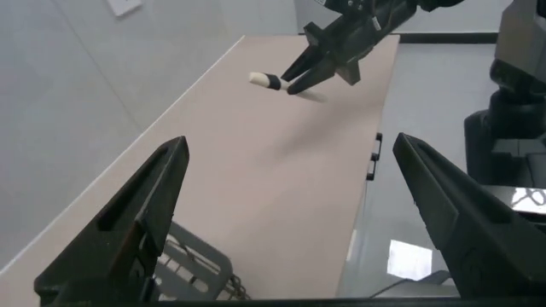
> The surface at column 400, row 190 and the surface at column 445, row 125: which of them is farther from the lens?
The surface at column 445, row 125
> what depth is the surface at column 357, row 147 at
0.6 meters
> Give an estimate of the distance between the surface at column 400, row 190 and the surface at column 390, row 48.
0.7 meters
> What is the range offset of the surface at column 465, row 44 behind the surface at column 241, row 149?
1.4 meters
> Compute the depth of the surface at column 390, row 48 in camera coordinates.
0.9 meters
